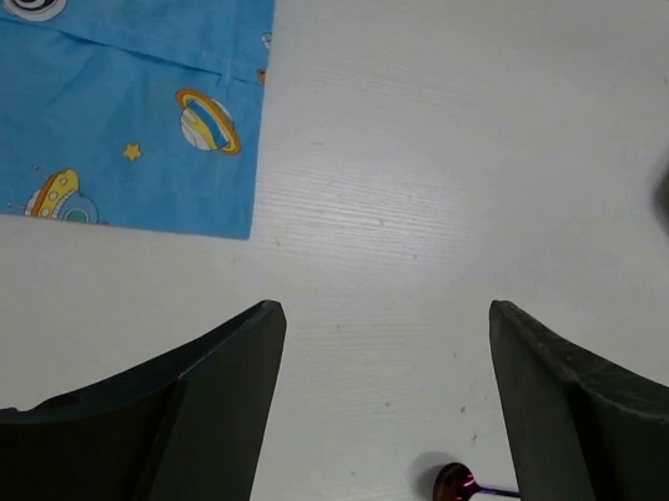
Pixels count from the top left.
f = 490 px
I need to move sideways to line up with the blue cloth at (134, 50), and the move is 18 cm left.
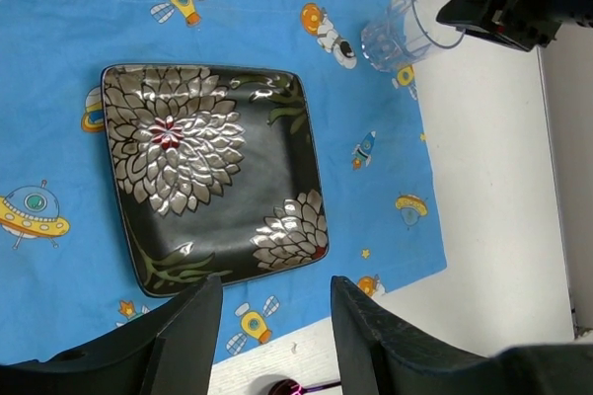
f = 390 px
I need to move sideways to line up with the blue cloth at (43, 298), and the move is 18 cm left.
